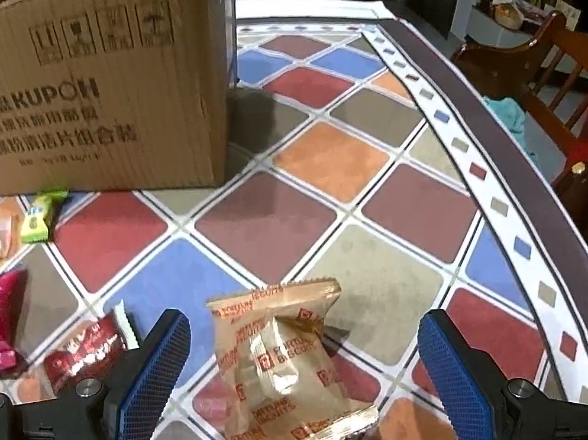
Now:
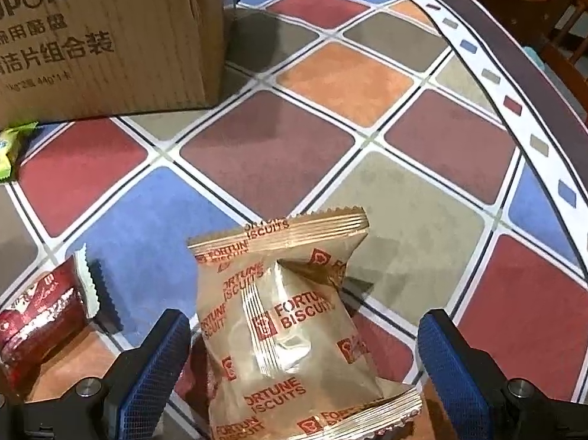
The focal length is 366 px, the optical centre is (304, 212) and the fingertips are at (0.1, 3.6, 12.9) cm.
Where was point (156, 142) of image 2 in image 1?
[174, 216]
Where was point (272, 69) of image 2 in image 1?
[268, 150]
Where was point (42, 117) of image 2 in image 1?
[72, 186]
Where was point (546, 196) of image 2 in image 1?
[501, 252]
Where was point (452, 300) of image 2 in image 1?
[413, 343]
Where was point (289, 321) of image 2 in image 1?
[283, 358]
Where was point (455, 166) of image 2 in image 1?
[421, 232]
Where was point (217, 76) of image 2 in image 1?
[222, 158]
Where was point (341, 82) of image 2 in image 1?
[327, 162]
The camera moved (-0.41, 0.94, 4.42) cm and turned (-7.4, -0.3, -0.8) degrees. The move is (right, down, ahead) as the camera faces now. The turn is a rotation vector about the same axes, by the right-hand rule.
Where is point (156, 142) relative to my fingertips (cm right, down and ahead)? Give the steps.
Match in image 1: (174, 216)
Lens distortion: too large to triangulate
Depth by eye ≈ 17.8 cm
Right of the camera ≈ -7.7 cm
Down from the camera ≈ -3.7 cm
Offset = (right, down, depth) − fingertips = (-7.7, -3.7, 17.8) − (0.1, 3.6, 12.9) = (-7.8, -7.3, 4.9) cm
Between the fingers? no
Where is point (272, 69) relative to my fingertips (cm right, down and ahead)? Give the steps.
Match in image 1: (268, 150)
Lens distortion: too large to triangulate
Depth by eye ≈ 21.7 cm
Right of the camera ≈ -2.0 cm
Down from the camera ≈ -9.0 cm
Offset = (right, down, depth) − fingertips = (-2.0, -9.0, 21.7) − (0.1, 3.6, 12.9) = (-2.1, -12.6, 8.8) cm
Between the fingers? no
